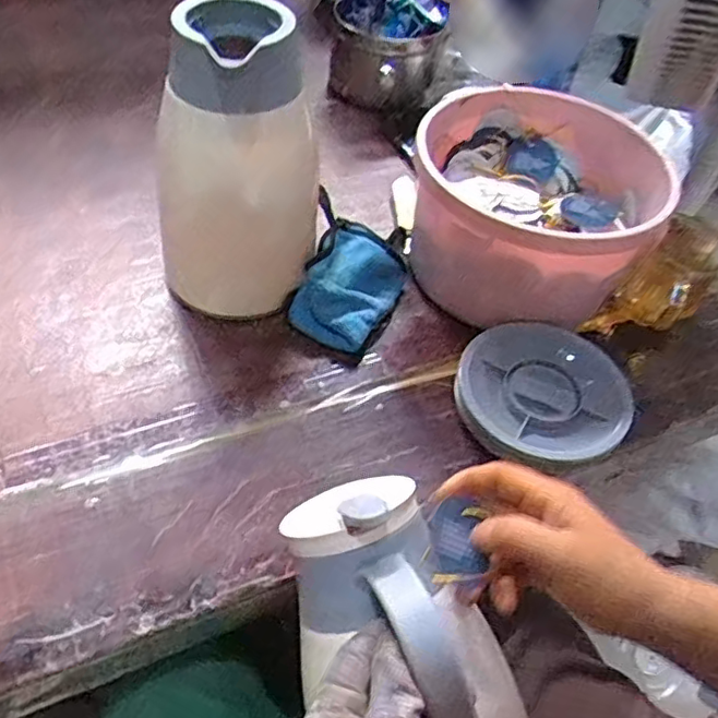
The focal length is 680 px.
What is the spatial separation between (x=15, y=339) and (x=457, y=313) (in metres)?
0.39

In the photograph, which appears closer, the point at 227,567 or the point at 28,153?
the point at 227,567

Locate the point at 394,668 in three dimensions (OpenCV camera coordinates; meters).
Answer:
(0.018, 0.153, 0.337)

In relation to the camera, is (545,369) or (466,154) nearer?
(545,369)

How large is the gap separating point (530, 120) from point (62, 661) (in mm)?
600

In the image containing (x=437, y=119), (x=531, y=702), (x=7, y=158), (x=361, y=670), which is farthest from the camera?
(x=7, y=158)

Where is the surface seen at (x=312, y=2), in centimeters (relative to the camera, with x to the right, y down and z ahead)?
(-7.5, -57.7, 110.4)

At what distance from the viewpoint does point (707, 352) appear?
2.116ft

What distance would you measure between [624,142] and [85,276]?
0.53 m

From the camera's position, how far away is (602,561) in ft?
1.25

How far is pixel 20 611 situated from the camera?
0.44 metres

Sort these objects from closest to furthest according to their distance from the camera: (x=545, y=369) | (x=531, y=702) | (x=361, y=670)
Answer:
(x=361, y=670) < (x=531, y=702) < (x=545, y=369)

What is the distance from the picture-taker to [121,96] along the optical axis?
0.81 meters

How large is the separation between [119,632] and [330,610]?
14.2 centimetres

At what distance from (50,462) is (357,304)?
279 millimetres

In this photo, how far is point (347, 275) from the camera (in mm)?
620

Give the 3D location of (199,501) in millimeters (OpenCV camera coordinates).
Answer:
(-117, 104, 499)

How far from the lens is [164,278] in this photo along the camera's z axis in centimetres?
63.7

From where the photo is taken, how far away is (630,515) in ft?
2.39

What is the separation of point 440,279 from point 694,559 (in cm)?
50.4

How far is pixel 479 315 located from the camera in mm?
625

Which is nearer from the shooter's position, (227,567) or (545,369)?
(227,567)

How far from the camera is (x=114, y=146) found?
759mm
